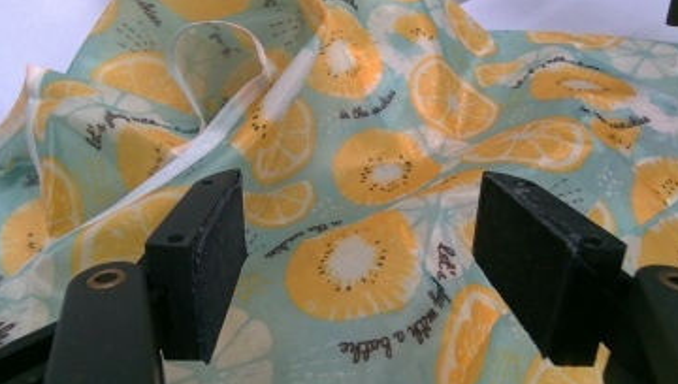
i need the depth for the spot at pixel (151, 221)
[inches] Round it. Approximately 5 inches.
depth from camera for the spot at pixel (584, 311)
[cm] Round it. Approximately 7 centimetres.
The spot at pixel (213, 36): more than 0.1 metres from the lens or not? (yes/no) Yes.
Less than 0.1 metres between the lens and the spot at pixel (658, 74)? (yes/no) No.
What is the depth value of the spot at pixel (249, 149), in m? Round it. Approximately 0.15 metres.
